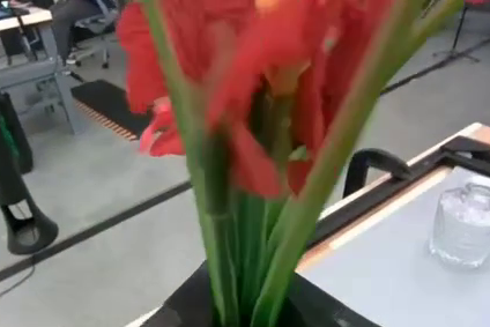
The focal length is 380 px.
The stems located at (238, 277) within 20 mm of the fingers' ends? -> no
